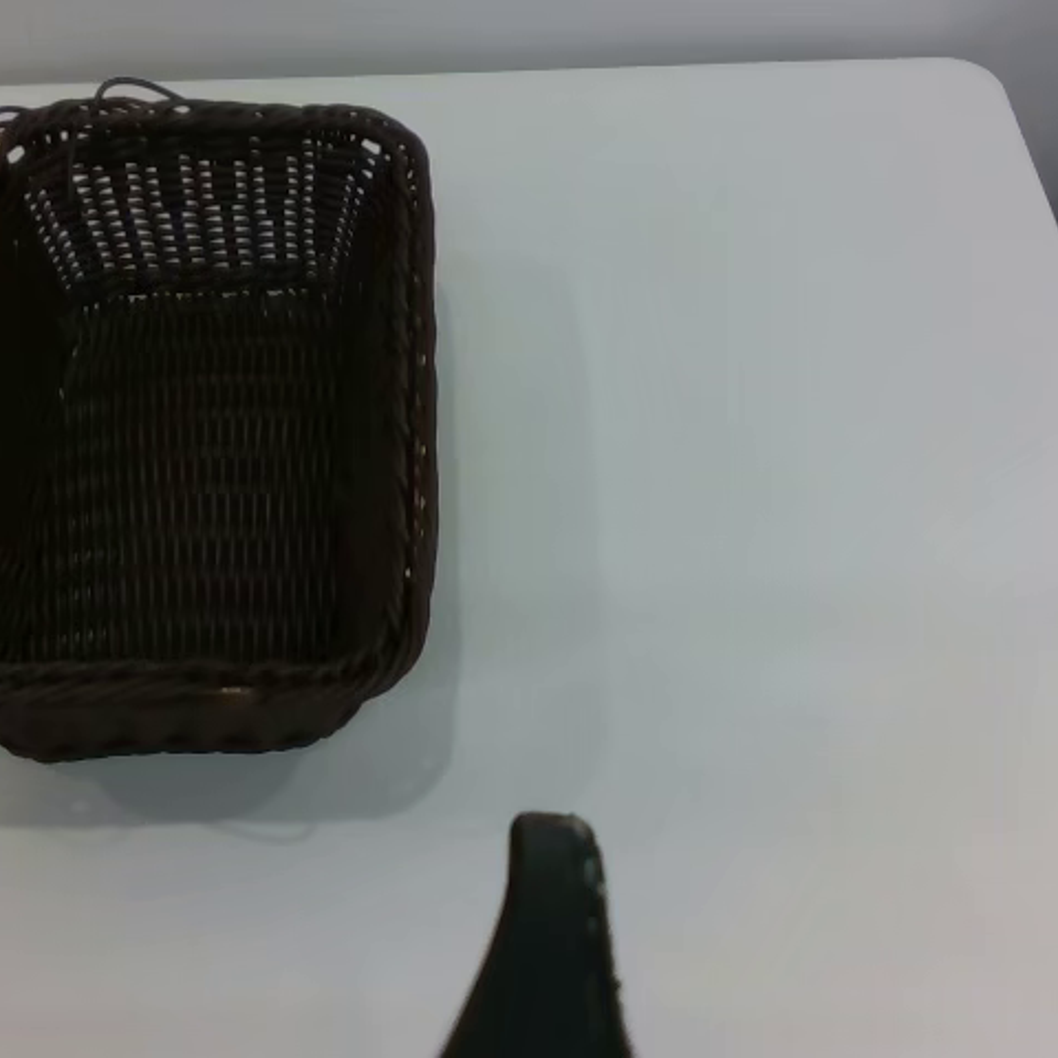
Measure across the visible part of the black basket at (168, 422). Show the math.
True span: about 28.3 cm
Opposite edges: (117, 756), (200, 102)
Span in pixels = sqrt((200 - 117)^2 + (756 - 102)^2) = 659 px
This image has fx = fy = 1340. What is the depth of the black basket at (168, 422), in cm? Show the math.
Depth = focal length * true span / span in pixels = 1340 * 28.3 / 659 = 57.5 cm
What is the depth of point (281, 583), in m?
0.55
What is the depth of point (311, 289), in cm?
63.9
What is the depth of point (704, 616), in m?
0.54
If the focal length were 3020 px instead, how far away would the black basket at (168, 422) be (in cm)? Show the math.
Depth = focal length * true span / span in pixels = 3020 * 28.3 / 659 = 129.7 cm
